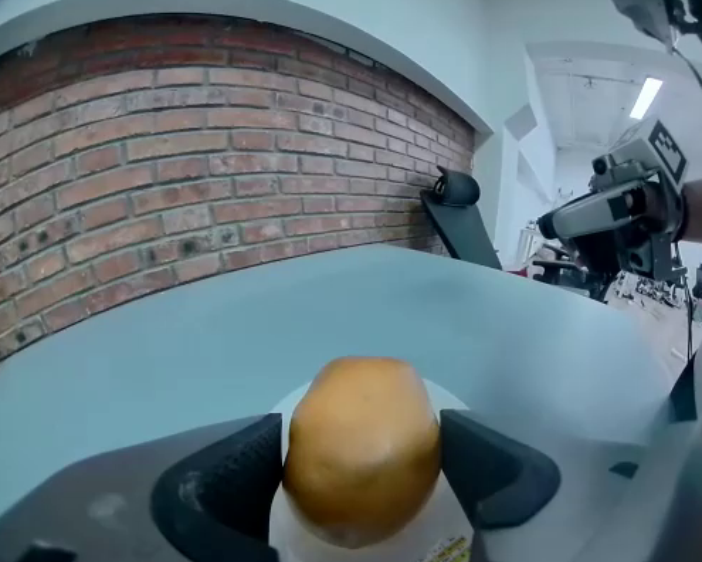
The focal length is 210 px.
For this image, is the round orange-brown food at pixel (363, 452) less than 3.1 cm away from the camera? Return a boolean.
False
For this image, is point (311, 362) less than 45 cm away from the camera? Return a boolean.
True
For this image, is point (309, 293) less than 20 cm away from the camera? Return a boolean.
False
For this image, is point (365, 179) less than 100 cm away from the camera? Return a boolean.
True
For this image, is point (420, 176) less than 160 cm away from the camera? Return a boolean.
True
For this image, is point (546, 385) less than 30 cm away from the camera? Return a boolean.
True
